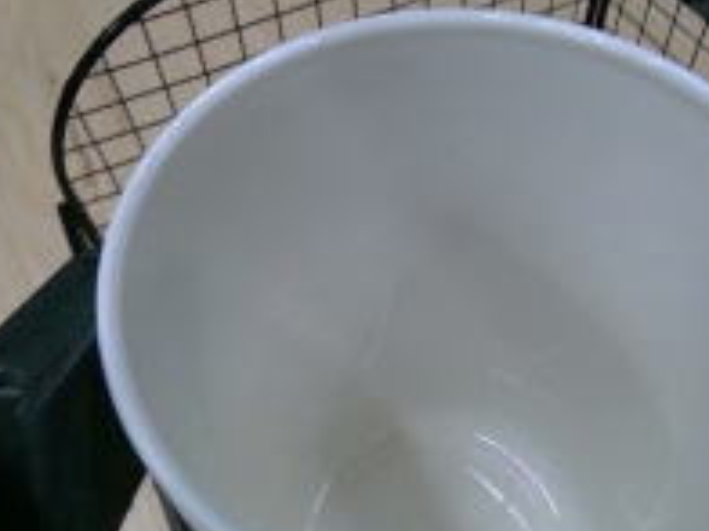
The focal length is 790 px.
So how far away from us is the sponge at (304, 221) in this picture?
Not in the image

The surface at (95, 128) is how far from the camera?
40.1 cm

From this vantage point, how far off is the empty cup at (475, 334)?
12.0 cm

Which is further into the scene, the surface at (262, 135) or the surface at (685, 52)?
The surface at (685, 52)

